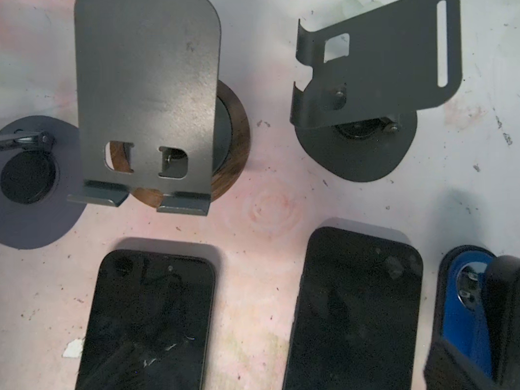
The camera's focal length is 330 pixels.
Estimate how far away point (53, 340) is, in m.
0.200
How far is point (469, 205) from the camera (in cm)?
22.4
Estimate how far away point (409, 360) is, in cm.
19.2
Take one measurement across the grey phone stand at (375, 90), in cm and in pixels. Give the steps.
Real size ≈ 10.1 cm
Opposite edges: (373, 9), (379, 178)
Size in pixels = √((379 − 373)² + (178 − 9)²) = 169 px
